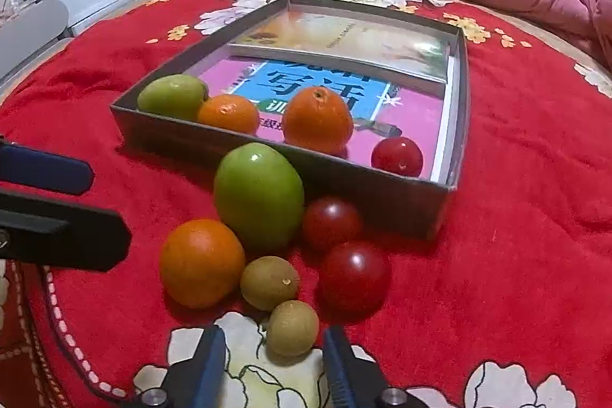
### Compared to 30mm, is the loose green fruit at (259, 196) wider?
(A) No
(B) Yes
(B)

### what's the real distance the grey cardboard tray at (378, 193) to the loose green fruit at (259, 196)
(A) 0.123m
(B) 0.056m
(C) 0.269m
(B)

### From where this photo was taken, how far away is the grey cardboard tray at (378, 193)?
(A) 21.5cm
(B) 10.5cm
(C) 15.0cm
(C)

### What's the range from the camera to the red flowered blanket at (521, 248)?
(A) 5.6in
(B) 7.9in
(A)

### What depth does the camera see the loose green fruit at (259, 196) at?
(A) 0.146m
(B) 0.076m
(A)

